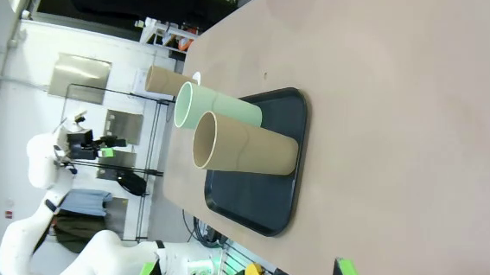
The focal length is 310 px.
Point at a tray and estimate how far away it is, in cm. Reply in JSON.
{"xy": [254, 200], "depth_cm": 60.6}
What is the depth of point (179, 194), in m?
0.979
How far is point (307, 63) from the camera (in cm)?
51.8
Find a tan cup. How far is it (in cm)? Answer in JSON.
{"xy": [227, 143], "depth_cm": 42.6}
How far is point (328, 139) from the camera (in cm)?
45.5
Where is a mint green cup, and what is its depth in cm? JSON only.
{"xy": [197, 100], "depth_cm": 52.8}
